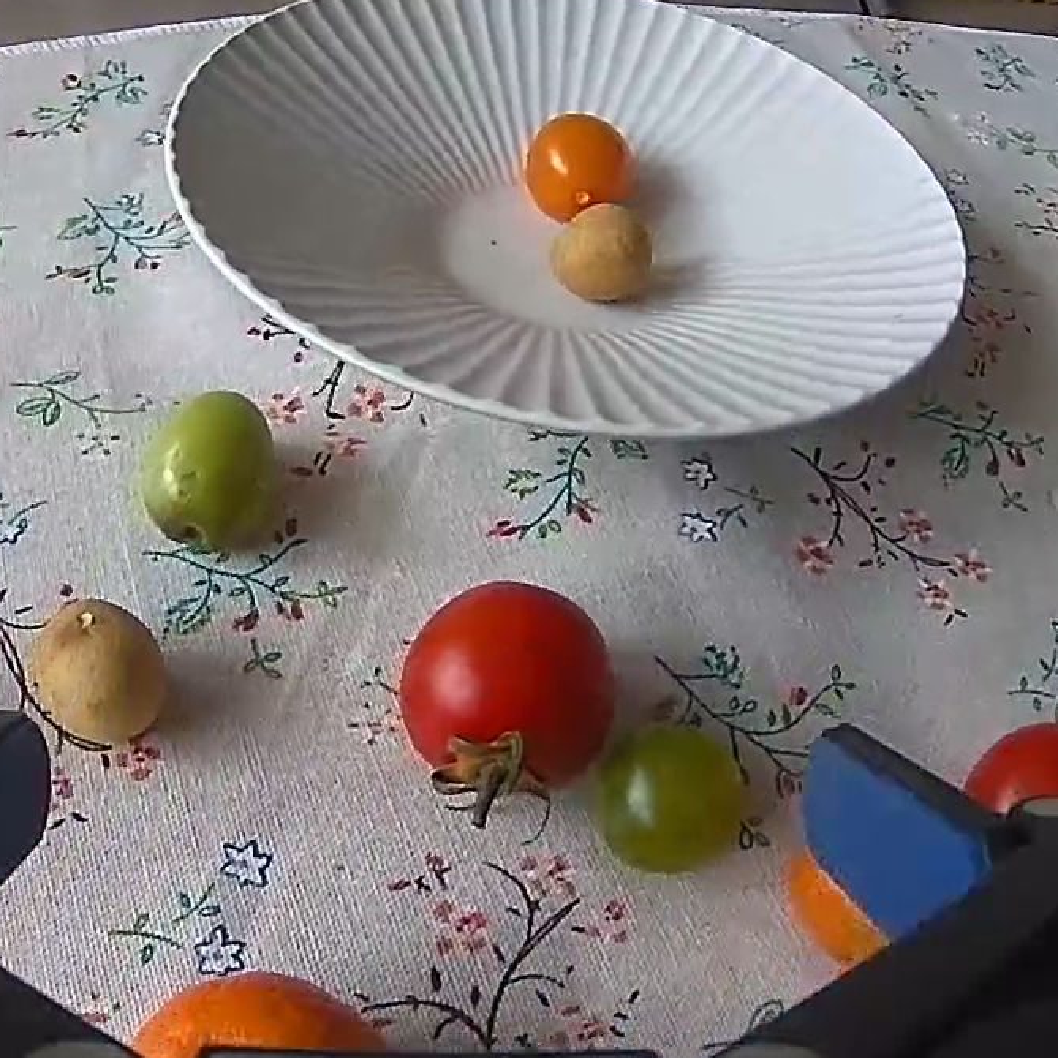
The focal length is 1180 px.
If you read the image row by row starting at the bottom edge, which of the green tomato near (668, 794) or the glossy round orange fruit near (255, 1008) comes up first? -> The glossy round orange fruit
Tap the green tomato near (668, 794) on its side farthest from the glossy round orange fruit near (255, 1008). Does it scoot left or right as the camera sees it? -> Left
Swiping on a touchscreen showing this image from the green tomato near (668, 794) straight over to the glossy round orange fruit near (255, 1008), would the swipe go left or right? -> Left
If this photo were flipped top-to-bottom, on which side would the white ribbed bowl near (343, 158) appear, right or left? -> Left
